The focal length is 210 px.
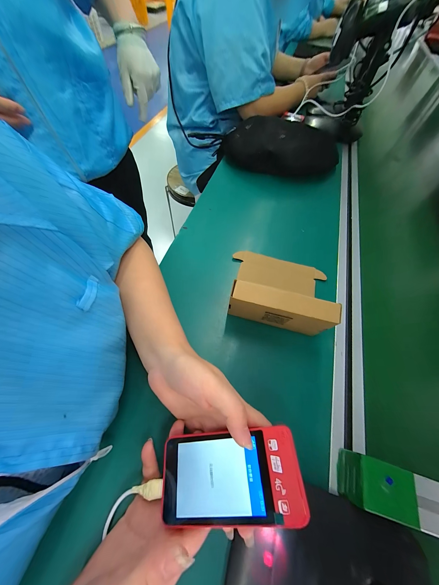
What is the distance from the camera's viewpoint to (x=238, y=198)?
468 millimetres

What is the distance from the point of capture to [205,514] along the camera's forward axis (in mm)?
165

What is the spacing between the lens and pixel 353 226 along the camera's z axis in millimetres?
423

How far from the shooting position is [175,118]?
667 millimetres

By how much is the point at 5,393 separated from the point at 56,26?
1.517ft

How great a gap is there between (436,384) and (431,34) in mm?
1631

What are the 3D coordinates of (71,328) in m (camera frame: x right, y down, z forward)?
(-0.130, 0.032, 0.183)

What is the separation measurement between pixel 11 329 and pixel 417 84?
2.212 meters

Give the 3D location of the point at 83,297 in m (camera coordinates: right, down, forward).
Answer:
(-0.125, 0.005, 0.192)

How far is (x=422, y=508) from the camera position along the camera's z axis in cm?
18.4

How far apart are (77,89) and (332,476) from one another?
0.652m

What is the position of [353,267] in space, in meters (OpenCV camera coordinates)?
(0.239, -0.045, 0.368)

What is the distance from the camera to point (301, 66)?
27.27 inches

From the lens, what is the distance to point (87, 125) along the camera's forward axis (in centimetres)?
37.3

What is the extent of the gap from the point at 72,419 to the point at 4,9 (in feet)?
1.525

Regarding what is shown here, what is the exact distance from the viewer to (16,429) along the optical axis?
0.140 meters

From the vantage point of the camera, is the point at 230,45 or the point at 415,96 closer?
the point at 230,45

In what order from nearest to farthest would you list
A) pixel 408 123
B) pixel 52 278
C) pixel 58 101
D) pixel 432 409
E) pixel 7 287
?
pixel 7 287, pixel 52 278, pixel 58 101, pixel 432 409, pixel 408 123

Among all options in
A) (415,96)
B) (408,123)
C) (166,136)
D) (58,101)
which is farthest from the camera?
(166,136)

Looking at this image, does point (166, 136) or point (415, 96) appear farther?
point (166, 136)

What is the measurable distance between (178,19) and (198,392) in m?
0.798

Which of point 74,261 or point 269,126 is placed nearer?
point 74,261

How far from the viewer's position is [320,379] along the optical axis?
0.276m
